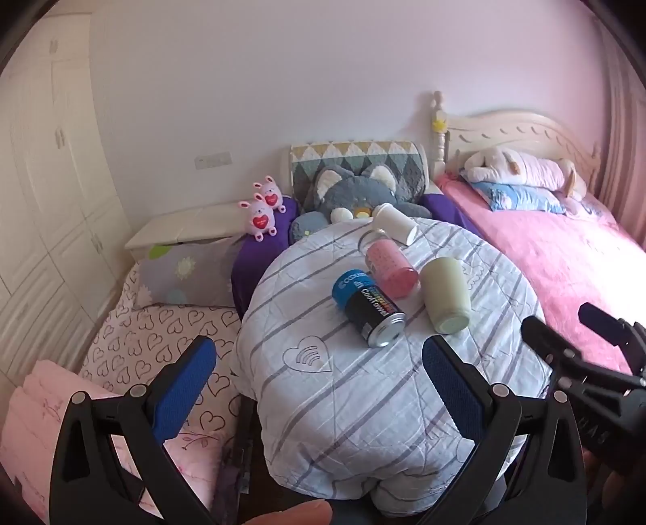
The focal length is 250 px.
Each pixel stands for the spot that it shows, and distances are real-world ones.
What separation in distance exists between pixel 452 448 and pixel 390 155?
3.947 ft

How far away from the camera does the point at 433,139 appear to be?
1151mm

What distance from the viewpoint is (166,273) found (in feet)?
3.421

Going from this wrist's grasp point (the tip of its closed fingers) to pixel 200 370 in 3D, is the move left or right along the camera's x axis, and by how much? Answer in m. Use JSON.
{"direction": "left", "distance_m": 0.049}

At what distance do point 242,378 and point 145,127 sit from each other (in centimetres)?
164.4

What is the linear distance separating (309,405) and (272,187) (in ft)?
3.020

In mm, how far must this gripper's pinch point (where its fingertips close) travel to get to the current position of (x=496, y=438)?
102

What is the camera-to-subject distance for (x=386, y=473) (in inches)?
8.88

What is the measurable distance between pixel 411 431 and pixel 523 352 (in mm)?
218

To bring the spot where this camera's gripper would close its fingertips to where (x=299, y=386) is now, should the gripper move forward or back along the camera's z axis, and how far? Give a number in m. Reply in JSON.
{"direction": "forward", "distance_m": 0.166}

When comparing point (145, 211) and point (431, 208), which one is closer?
point (431, 208)

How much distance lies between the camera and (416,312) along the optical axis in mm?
376

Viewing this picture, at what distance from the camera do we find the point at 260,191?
1.001m

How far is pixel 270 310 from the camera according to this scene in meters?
0.410

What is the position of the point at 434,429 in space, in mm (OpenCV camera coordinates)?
(139, 194, 223)

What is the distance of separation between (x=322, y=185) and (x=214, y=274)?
61.8 centimetres

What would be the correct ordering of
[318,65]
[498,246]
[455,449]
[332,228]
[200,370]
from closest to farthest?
[200,370], [455,449], [332,228], [498,246], [318,65]

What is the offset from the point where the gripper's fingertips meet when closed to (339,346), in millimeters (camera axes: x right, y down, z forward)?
(31, 80, 209)

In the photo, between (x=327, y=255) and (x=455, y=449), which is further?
(x=327, y=255)

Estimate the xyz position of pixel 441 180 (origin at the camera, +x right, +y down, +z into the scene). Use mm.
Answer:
(695, -478, 1211)

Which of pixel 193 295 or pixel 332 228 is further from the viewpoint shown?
pixel 193 295

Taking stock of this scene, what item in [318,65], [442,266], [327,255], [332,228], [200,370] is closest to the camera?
[200,370]

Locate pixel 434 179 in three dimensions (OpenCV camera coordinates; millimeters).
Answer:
(662, -488, 1238)

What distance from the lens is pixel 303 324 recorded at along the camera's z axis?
37.8 centimetres

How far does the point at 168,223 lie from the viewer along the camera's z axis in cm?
140.2

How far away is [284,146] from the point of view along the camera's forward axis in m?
1.262

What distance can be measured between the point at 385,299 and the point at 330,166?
932 millimetres
